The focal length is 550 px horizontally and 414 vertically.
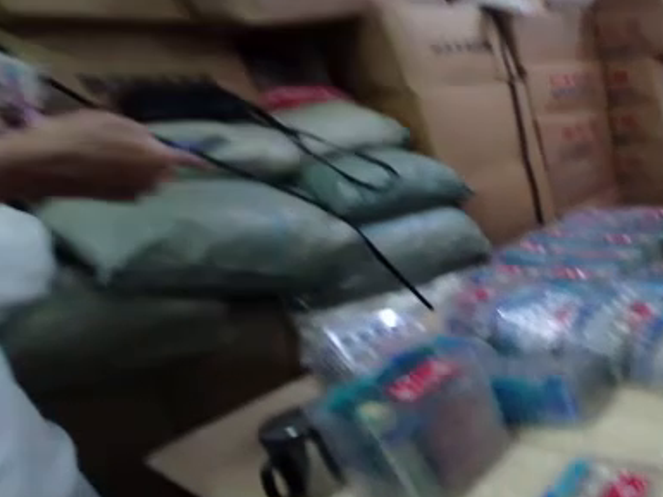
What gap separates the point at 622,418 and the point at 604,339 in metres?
0.14

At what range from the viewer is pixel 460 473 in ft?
2.02

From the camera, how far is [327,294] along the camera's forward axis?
1390 millimetres

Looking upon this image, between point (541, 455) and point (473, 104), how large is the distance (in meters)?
1.38

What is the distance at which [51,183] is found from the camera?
0.59 metres

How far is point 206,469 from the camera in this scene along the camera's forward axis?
89.8 centimetres

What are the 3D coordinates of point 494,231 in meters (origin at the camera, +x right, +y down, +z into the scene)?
(0.480, -0.068, 1.739)

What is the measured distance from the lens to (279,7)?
1.50 metres

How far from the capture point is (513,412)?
67.6 cm

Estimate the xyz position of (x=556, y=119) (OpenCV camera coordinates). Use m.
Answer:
(0.727, -0.605, 1.809)

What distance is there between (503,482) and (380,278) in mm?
852

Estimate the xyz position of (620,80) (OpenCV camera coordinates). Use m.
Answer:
(1.072, -0.911, 1.960)

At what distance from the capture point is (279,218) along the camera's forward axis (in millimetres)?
1167

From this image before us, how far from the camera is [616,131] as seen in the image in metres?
2.12

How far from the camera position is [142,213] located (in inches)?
44.11
